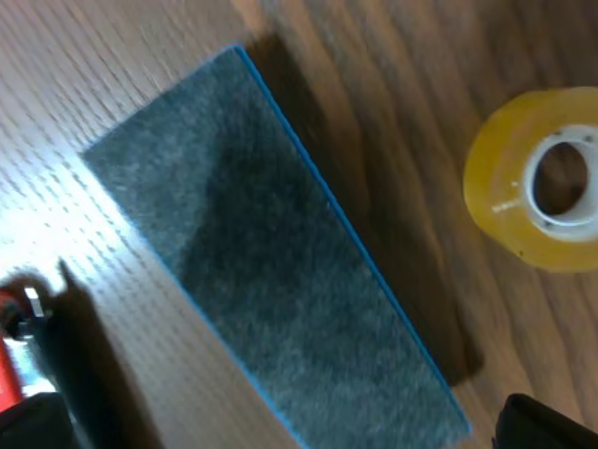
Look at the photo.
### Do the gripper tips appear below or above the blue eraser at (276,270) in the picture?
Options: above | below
below

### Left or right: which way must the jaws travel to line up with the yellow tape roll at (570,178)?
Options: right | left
right

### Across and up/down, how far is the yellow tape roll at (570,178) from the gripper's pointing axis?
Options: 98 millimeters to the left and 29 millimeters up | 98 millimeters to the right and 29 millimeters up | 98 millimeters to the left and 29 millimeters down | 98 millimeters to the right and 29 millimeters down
98 millimeters to the right and 29 millimeters up

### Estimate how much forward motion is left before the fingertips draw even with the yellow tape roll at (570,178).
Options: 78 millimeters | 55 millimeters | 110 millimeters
78 millimeters

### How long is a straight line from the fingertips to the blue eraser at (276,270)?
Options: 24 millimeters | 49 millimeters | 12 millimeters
49 millimeters

